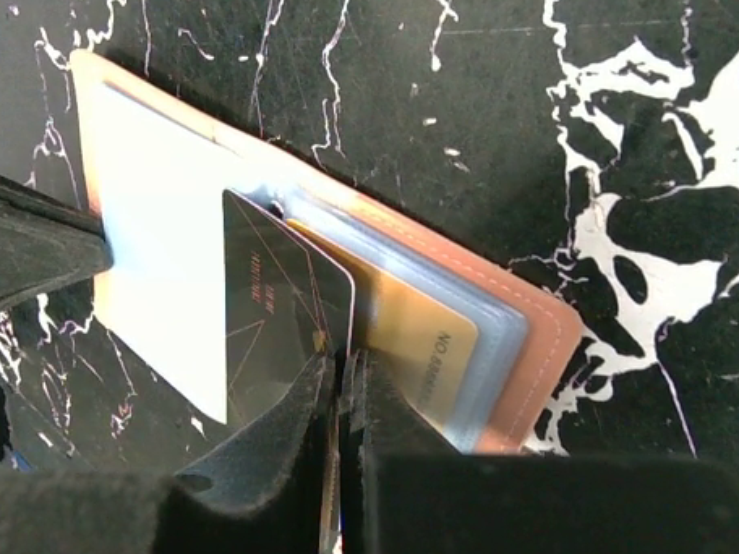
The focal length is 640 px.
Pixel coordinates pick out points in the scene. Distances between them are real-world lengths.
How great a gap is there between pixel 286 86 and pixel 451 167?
0.151 ft

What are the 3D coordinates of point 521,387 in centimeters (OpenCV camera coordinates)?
(3.3, 2.4, 13.7)

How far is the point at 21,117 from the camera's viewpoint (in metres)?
0.226

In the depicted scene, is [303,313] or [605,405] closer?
[605,405]

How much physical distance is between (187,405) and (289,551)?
0.587 ft

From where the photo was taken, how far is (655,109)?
0.105 metres

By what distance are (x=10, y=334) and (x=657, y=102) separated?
30.9cm

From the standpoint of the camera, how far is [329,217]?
0.484ft

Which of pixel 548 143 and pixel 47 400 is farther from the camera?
pixel 47 400

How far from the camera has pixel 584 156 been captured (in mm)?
115

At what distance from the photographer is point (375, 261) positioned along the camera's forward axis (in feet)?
0.469

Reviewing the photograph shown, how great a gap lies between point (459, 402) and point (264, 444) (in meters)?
0.065

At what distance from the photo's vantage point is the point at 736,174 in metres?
0.102

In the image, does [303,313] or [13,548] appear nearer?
[13,548]

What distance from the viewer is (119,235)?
20.5 centimetres

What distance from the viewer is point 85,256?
0.204 metres

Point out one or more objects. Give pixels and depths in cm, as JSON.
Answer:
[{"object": "dark card", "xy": [282, 302], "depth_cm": 16.2}, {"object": "orange-gold card", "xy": [418, 340], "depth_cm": 14.2}]

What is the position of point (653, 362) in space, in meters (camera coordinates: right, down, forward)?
(0.055, 0.016, 0.122)
